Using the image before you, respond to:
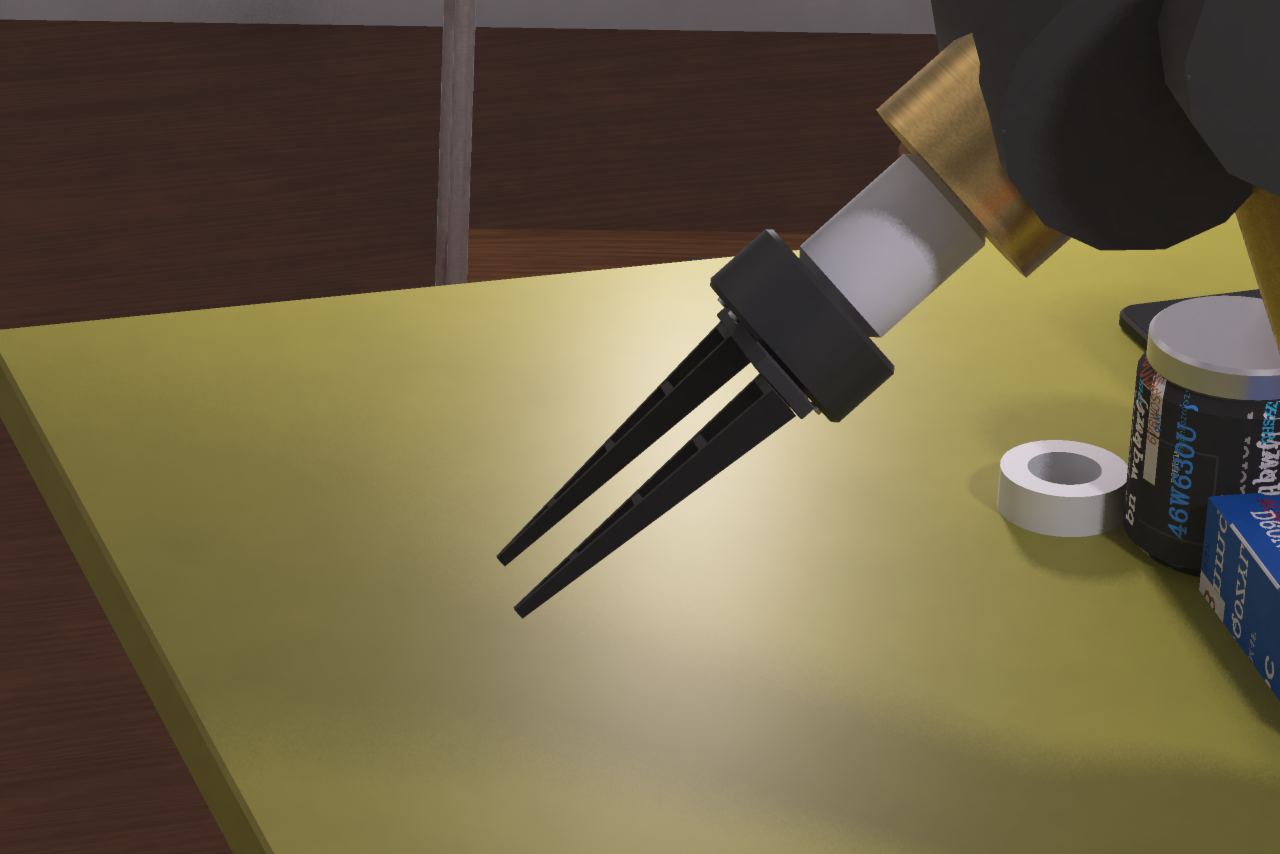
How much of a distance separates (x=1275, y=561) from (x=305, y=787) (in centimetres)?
40.9

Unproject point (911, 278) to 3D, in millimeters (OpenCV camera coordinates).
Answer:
(90, -49, 1797)

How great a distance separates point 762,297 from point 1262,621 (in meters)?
0.462

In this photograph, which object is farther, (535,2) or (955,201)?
(535,2)

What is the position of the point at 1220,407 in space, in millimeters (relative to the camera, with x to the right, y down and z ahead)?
(239, -8, 2225)

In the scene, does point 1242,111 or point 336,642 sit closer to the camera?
point 1242,111

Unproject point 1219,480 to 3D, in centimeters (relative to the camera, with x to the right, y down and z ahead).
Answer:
(24.0, 2.2, 223.6)

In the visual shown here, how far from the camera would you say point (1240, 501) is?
2.229 meters

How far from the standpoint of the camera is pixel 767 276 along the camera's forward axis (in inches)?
70.43

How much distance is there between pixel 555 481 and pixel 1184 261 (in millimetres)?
395

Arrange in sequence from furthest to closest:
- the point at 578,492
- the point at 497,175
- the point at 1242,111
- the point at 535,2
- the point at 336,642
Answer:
the point at 535,2
the point at 497,175
the point at 336,642
the point at 578,492
the point at 1242,111

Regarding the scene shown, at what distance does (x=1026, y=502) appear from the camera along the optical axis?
7.518ft

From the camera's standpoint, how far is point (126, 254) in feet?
15.657

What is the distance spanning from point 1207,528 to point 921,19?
312.7 cm

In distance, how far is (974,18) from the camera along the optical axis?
1797mm

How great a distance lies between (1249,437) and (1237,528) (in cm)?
4.3

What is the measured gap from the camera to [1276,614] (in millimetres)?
2163

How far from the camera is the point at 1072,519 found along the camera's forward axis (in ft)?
7.508

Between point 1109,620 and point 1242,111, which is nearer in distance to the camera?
point 1242,111

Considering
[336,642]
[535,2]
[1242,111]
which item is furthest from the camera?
[535,2]

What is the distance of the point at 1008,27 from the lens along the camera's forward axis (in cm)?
176.3

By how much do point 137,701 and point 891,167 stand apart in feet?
7.527

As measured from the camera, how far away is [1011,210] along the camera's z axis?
177.8 cm
